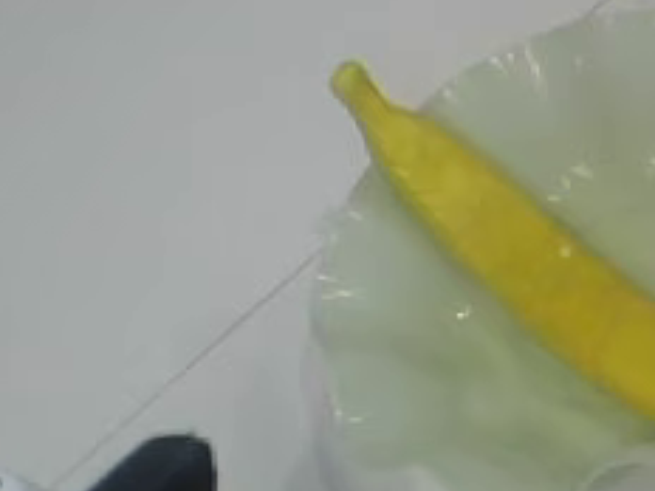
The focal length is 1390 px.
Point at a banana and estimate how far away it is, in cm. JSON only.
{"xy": [560, 289], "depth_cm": 52.5}
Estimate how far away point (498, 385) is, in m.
0.549
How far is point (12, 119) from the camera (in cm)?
81.5
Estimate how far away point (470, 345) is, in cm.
56.2
